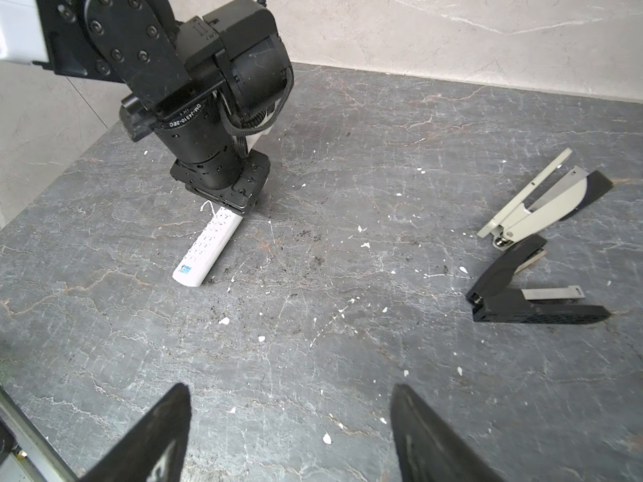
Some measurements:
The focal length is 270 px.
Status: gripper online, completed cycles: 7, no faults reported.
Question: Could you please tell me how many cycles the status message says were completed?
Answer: 7 cycles

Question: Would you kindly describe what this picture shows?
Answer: A black robot arm reaches down over a long white object on a dark, veined surface, with two open staplers lying to the right and gripper fingers at the bottom edge.

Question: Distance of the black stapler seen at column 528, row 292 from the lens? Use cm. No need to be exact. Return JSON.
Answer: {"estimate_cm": 29}

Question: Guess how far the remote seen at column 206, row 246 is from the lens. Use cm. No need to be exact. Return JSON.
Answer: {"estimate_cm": 35}

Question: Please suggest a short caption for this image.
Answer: Robot workspace with everyday objects

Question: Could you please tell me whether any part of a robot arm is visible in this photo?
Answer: Yes, part of a black robot arm is visible at the upper left.

